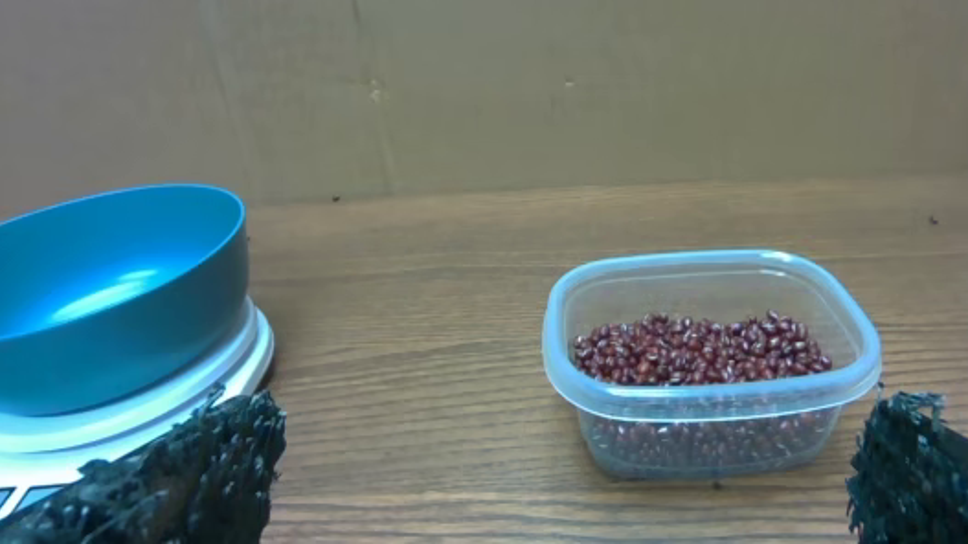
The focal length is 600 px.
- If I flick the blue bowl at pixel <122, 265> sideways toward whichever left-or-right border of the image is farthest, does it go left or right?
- Right.
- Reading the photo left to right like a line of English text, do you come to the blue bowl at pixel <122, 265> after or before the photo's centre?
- Before.
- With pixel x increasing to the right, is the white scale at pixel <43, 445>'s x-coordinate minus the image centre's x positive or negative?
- Negative.
